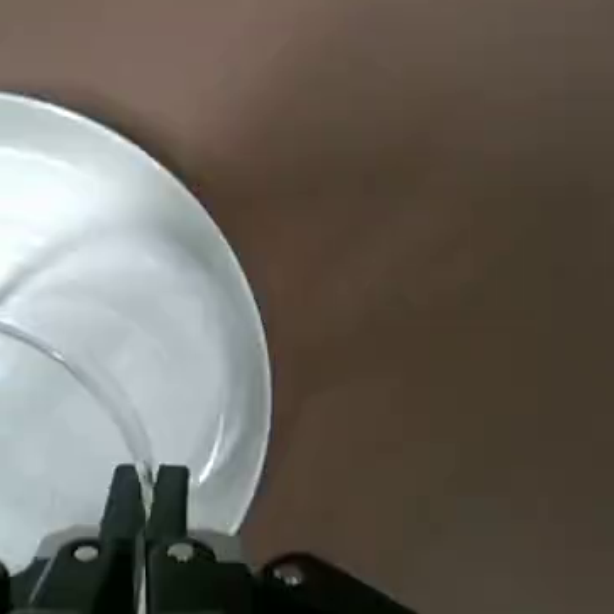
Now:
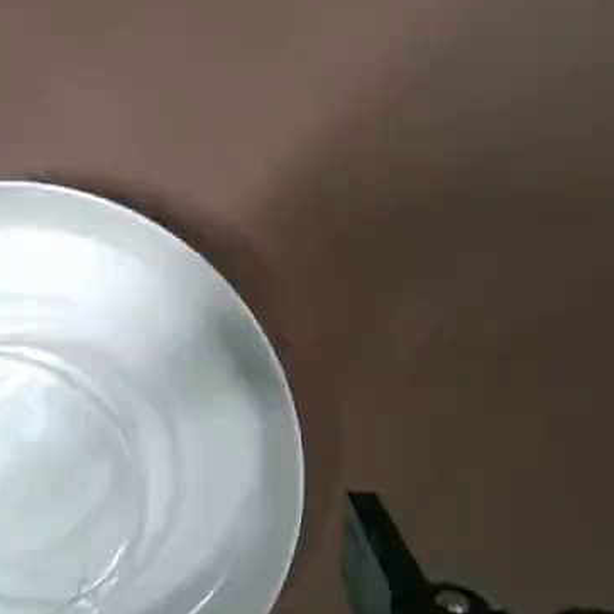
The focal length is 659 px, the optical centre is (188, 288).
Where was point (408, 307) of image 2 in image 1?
[370, 223]
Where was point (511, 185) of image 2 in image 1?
[469, 98]
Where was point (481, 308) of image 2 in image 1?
[441, 223]
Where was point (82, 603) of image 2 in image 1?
hidden
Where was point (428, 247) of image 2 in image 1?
[389, 163]
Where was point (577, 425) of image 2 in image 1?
[534, 336]
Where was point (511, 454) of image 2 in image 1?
[472, 367]
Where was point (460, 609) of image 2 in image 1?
on the gripper
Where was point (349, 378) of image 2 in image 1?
[313, 297]
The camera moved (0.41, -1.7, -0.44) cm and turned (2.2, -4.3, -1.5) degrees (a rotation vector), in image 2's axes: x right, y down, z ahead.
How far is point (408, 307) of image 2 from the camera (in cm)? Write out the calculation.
Match in image 1: (370, 223)
Lens distortion: small
Corrected for the turn = (370, 223) rotated by (-2.2, 4.3, 1.5) degrees = (425, 253)
Shift in y = 253 - 307 = -54 px
Pixels from centre = 253 - 288 = -35 px
Depth = (focal length * move down - pixels from centre * move ahead) / shift = (659 * (-1.7) - (-35) * (-0.44)) / (-54) = (-1120.3 - 15.4) / (-54) = -1135.7 / (-54) = 21.0 cm
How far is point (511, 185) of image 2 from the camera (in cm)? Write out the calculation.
Match in image 1: (469, 98)
Lens distortion: small
Corrected for the turn = (469, 98) rotated by (-2.2, 4.3, 1.5) degrees = (531, 127)
Shift in y = 127 - 185 = -58 px
Pixels from centre = 127 - 288 = -161 px
Depth = (focal length * move down - pixels from centre * move ahead) / shift = (659 * (-1.7) - (-161) * (-0.44)) / (-58) = (-1120.3 - 70.84) / (-58) = -1191.14 / (-58) = 20.5 cm
